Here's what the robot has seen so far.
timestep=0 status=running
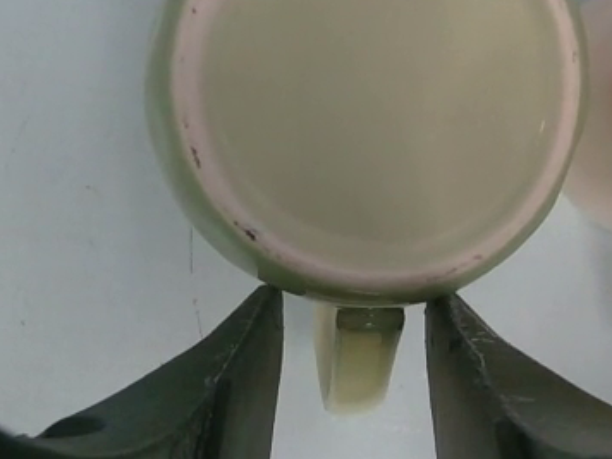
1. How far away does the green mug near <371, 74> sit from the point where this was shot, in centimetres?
The green mug near <371, 74> sits about 11.1 cm away.
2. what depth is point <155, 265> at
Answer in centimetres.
Point <155, 265> sits about 20.0 cm away.
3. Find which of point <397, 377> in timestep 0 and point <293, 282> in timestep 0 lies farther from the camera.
The more distant is point <397, 377> in timestep 0.
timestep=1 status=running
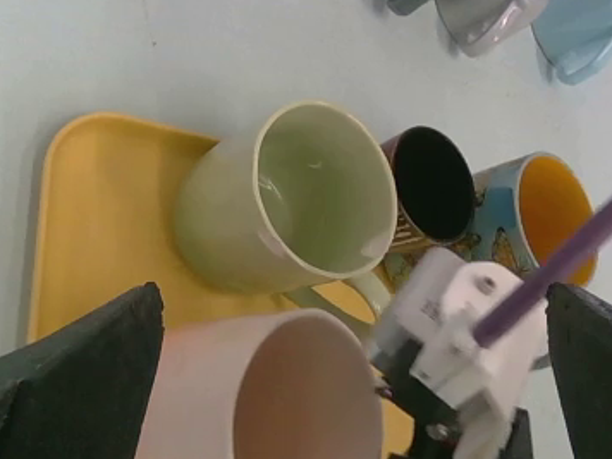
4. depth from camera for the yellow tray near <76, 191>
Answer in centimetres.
The yellow tray near <76, 191> sits about 33.1 cm away.
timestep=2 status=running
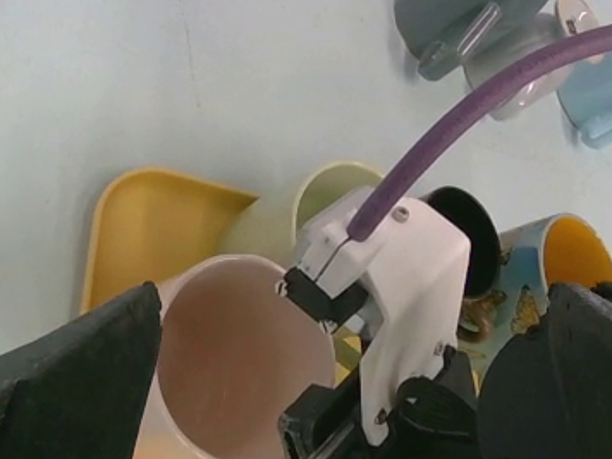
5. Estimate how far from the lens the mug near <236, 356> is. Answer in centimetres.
It's about 34.9 cm away.
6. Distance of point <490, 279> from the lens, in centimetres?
That's 39.0 cm.
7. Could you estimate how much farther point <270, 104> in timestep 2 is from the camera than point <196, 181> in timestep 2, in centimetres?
By about 6.4 cm.
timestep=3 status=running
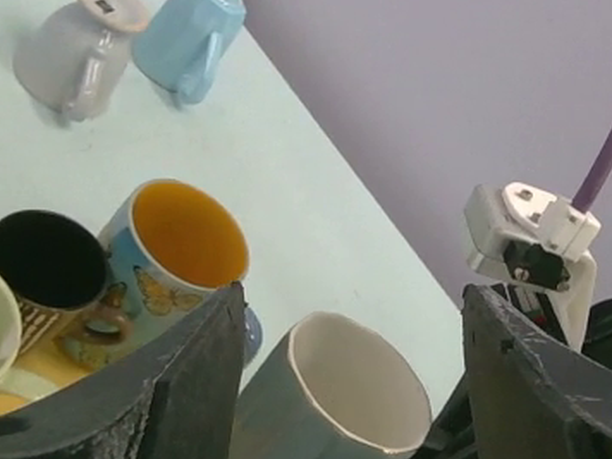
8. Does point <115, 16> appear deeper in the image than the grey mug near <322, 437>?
yes
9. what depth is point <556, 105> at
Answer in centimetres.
I'd say 79.0 cm.
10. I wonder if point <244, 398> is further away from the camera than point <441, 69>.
no
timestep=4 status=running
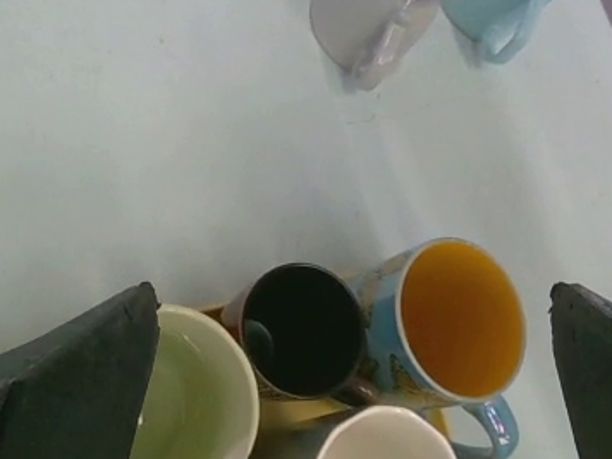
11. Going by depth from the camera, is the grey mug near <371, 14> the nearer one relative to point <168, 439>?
no
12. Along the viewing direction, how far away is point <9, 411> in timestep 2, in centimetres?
About 9.0 cm from the camera.
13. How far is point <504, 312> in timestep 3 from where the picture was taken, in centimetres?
Around 12.2 cm.
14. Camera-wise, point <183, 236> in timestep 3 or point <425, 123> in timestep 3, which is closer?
point <183, 236> in timestep 3
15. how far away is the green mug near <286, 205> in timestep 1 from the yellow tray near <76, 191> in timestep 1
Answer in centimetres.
Around 11.8 cm.
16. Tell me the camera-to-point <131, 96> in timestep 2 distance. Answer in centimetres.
Depth: 38.0 cm.
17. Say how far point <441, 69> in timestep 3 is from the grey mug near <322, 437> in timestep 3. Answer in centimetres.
66.4 cm
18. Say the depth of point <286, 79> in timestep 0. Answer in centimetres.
Its depth is about 11.0 cm.
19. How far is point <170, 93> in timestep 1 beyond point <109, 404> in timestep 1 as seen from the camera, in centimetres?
Estimated 25.8 cm.
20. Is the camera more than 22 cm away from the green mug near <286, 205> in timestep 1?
yes
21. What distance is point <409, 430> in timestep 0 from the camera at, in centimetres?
Point <409, 430> in timestep 0 sits about 21.7 cm away.
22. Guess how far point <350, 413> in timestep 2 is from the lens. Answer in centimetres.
Looks like 22.8 cm.
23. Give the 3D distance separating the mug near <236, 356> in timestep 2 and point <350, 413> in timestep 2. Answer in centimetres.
My estimate is 13.1 cm.
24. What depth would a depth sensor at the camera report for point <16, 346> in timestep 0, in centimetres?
20.0 cm.
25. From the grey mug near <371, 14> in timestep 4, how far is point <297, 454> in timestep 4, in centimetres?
About 30.2 cm apart.
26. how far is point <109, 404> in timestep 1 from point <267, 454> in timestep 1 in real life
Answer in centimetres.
Around 19.9 cm.
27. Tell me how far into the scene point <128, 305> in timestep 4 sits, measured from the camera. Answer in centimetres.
The depth is 13.6 cm.
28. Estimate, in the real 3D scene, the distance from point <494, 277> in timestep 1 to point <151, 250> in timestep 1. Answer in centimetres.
Roughly 20.1 cm.
